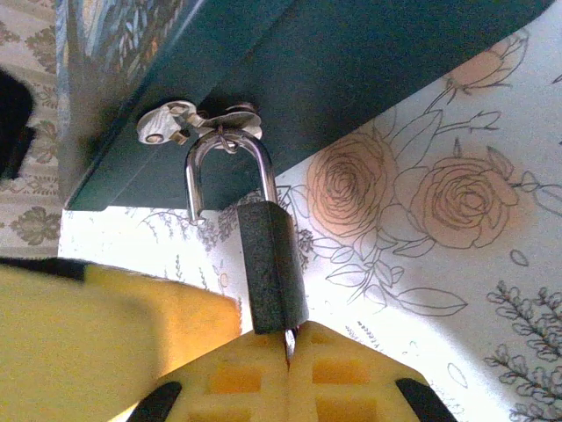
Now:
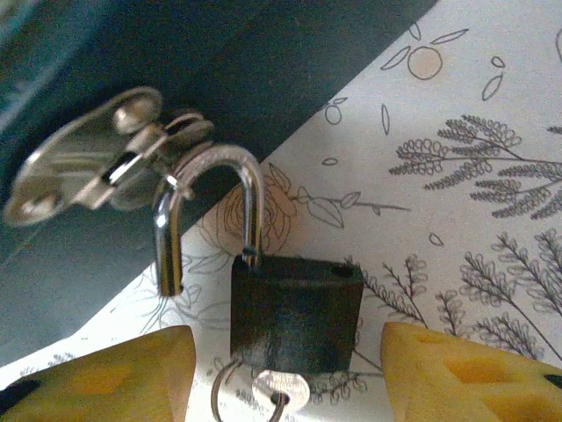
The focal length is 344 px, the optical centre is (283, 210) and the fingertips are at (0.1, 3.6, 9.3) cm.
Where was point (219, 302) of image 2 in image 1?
[421, 287]
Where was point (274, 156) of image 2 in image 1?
[495, 139]
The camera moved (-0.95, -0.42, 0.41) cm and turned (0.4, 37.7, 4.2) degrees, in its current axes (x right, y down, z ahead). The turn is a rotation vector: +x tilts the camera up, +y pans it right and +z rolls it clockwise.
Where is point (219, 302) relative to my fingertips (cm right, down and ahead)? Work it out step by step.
Match in image 1: (421, 287)
Lens distortion: small
Without the rotation = (421, 287) rotated by (-0.4, -37.7, -4.2) degrees = (191, 285)
Shift in x = 191 - 219 = -28 px
Pixels from centre = 191 - 283 = -92 px
Depth = (focal length · move right - pixels from centre · move ahead) / shift = (344 · (-0.95) - (-92) · 0.41) / (-28) = (-326.8 - (-37.72)) / (-28) = -289.08 / (-28) = 10.3 cm
Right of the camera = (x - centre x) · depth / focal length = (219 - 283) · 10.3 / 344 = -1.9 cm
Down from the camera = (y - centre y) · depth / focal length = (302 - 210) · 10.3 / 344 = 2.8 cm
From the fingertips = (right, down, depth) - fingertips = (-1.9, 2.8, 10.3) - (0.1, 3.6, 9.3) = (-2.0, -0.8, 1.0) cm
If I closed now, would that point be between the fingertips? maybe
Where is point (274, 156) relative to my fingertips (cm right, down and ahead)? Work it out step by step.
Match in image 1: (495, 139)
Lens distortion: small
Without the rotation = (495, 139) rotated by (-0.4, -37.7, -4.2) degrees = (242, 146)
Shift in x = 242 - 274 = -32 px
Pixels from centre = 242 - 283 = -41 px
Depth = (focal length · move right - pixels from centre · move ahead) / shift = (344 · (-0.95) - (-41) · 0.41) / (-32) = (-326.8 - (-16.81)) / (-32) = -309.99 / (-32) = 9.7 cm
Right of the camera = (x - centre x) · depth / focal length = (274 - 283) · 9.7 / 344 = -0.3 cm
Down from the camera = (y - centre y) · depth / focal length = (156 - 210) · 9.7 / 344 = -1.5 cm
From the fingertips = (right, down, depth) - fingertips = (-0.3, -1.5, 9.7) - (0.1, 3.6, 9.3) = (-0.4, -5.1, 0.4) cm
If I closed now, would that point be between the fingertips? no
